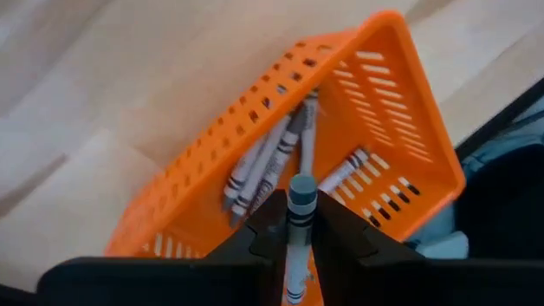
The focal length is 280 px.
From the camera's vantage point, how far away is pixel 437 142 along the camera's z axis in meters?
0.122

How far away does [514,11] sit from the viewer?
0.173 meters

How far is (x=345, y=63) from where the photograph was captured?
0.126m

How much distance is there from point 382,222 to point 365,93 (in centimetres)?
7.3

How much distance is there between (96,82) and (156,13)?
0.038m

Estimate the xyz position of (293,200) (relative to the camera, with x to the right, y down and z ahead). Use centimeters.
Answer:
(0.6, 1.4, 8.5)

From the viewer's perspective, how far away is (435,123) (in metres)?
0.113

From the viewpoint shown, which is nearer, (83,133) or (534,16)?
(83,133)

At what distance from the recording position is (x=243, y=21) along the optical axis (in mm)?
125

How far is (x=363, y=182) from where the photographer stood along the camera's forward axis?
174mm

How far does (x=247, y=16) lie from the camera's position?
0.408 feet

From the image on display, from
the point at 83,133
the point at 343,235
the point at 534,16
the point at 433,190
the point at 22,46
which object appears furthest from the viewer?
the point at 534,16

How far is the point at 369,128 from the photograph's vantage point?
0.544 feet

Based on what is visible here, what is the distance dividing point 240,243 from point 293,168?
10.9 cm

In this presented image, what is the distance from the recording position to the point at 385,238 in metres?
0.066

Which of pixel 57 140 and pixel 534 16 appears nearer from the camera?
pixel 57 140

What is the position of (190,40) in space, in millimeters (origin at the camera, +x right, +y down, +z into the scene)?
(-35, -49, 122)

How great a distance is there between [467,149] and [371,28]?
0.197m

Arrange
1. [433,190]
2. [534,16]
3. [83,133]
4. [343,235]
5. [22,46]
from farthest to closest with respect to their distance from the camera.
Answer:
[534,16], [433,190], [83,133], [22,46], [343,235]

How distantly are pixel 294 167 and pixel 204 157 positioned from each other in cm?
7.5

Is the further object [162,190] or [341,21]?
[341,21]

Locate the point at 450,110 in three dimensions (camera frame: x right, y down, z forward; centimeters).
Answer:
(12.7, -3.0, 19.8)

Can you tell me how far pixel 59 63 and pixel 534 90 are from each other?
0.311 m
